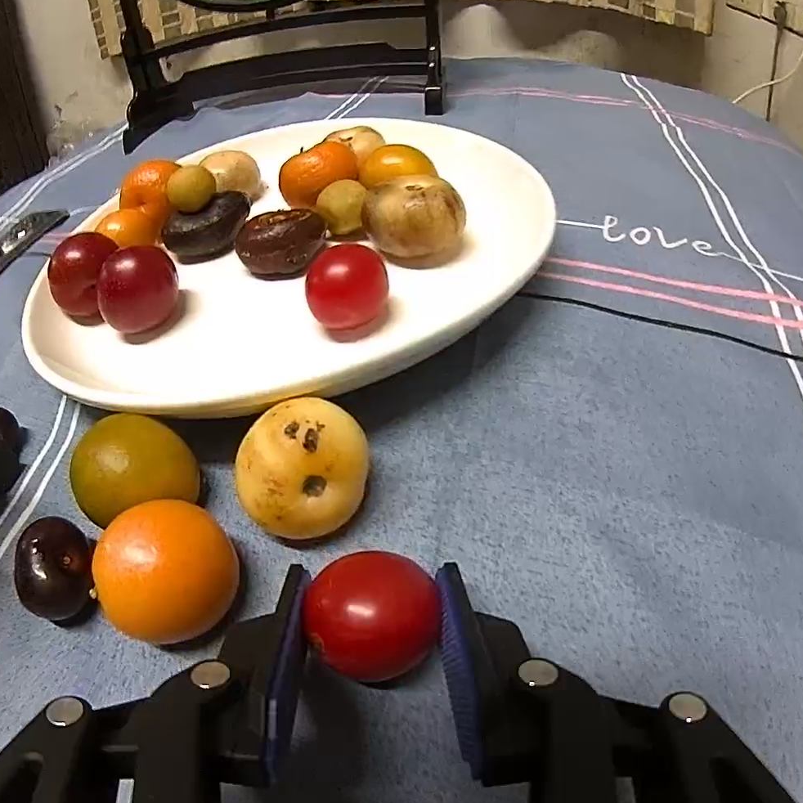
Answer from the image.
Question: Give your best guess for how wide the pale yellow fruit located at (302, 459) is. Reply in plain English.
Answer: Close to 0.035m.

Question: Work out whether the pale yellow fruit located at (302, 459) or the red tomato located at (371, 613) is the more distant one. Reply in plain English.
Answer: The pale yellow fruit, by depth.

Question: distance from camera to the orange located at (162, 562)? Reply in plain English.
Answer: The depth is 0.108m.

